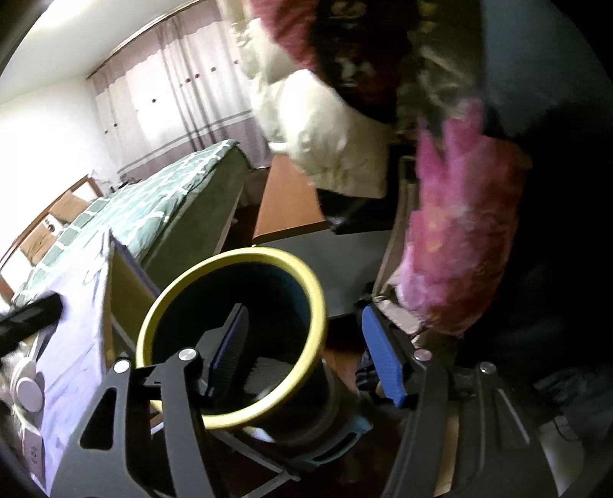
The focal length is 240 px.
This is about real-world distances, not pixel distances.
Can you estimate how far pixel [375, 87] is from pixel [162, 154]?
I'd say 330.7 cm.
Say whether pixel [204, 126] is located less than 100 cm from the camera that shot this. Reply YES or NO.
NO
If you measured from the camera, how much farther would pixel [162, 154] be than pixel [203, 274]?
It's 222.4 cm deeper.
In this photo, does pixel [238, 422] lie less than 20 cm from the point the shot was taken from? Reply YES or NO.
YES
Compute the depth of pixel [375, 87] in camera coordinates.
Roughly 11.5 cm from the viewpoint.
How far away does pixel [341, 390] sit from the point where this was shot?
The depth is 41.8 cm.
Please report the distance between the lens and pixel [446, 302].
I'd say 12.6 cm.
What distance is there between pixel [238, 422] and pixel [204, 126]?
My estimate is 304.4 cm.
